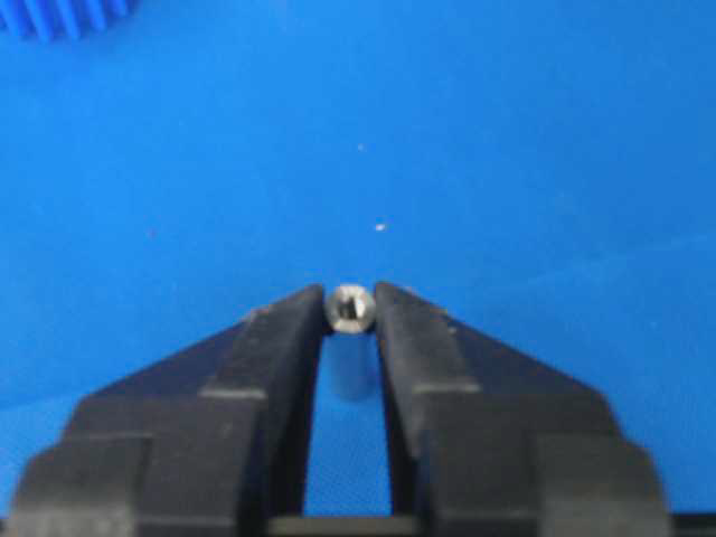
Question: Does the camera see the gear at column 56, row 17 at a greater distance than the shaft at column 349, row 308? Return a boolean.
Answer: true

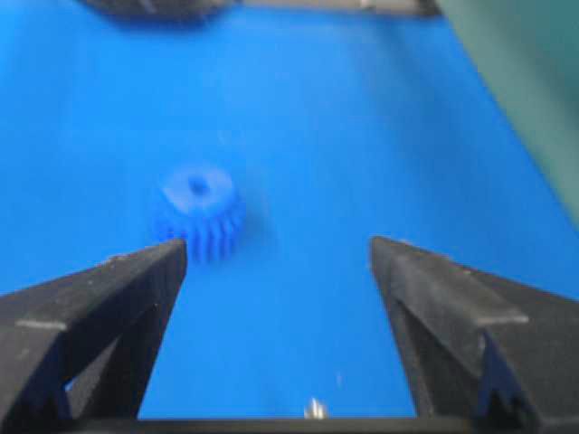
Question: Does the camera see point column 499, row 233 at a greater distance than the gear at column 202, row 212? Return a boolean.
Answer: true

